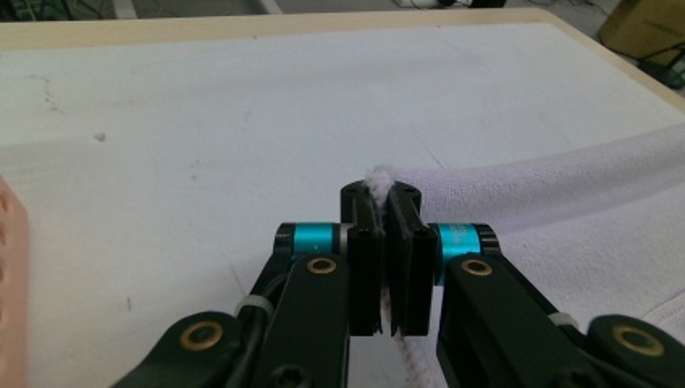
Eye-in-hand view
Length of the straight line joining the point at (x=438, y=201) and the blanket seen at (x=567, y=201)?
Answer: Approximately 10.0 centimeters.
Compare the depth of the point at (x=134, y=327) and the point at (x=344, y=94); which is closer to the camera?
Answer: The point at (x=134, y=327), I think.
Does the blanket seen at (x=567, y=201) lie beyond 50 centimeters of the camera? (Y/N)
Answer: N
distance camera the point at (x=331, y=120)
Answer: I'd say 24.0 centimeters.
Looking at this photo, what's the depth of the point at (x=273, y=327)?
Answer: It's roughly 5.6 centimeters from the lens.
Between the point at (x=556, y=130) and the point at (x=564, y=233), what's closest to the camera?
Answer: It looks like the point at (x=564, y=233) is nearer.
